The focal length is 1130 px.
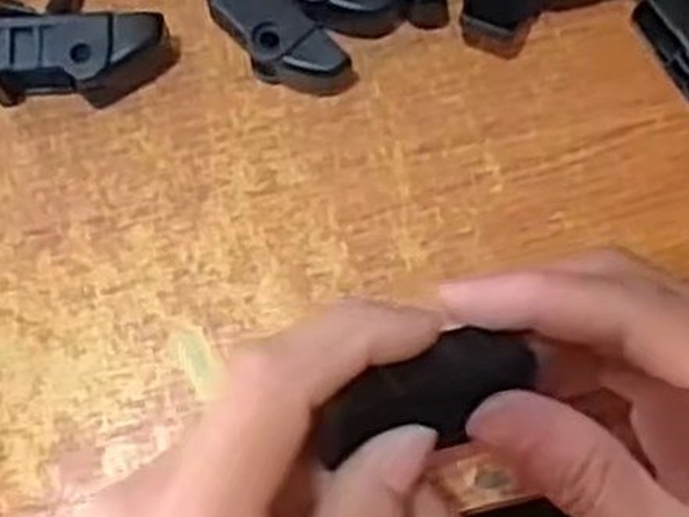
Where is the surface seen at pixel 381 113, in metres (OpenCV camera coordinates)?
(0.010, -0.041, 0.317)

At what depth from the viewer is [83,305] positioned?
304 millimetres

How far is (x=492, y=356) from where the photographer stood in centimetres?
24.6

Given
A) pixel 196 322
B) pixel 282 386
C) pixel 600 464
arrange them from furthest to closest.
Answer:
pixel 196 322 → pixel 600 464 → pixel 282 386

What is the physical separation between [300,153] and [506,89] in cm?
6.1

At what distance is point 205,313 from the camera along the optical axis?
11.99 inches

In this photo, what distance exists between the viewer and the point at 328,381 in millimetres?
212

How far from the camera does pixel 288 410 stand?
0.207 metres

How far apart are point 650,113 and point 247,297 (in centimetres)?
12.3

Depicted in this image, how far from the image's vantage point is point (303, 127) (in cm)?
31.6

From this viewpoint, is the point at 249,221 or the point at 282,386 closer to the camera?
the point at 282,386

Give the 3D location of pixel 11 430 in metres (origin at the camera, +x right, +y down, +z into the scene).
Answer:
(-0.088, 0.045, 0.296)

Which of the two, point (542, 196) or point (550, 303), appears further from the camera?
point (542, 196)

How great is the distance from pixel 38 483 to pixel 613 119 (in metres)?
0.185

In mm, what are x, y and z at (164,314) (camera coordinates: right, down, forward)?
(-49, 15, 304)

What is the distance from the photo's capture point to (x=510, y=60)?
1.053 feet

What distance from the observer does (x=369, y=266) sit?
1.012 feet

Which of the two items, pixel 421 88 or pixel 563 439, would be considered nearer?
pixel 563 439

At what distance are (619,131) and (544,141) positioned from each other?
21 mm

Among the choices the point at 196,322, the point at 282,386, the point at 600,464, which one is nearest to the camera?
the point at 282,386

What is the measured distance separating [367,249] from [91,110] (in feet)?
0.287

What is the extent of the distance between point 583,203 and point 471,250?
3.3 cm

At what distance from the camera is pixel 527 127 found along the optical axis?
1.041ft
